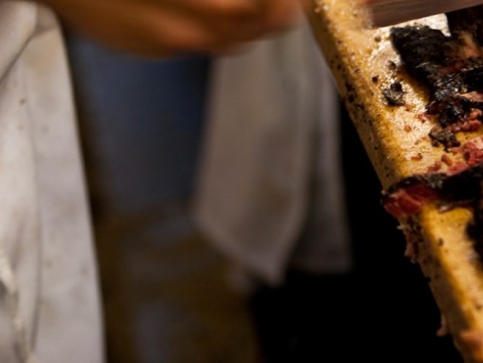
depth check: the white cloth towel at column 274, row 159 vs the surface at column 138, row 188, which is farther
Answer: The surface at column 138, row 188
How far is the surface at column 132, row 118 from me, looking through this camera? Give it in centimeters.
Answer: Roughly 124.1 cm
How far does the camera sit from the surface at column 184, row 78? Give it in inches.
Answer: Roughly 50.2 in
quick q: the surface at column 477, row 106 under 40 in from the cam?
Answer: Yes
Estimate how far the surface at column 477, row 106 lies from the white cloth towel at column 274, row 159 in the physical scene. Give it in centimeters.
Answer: Roughly 39.4 cm
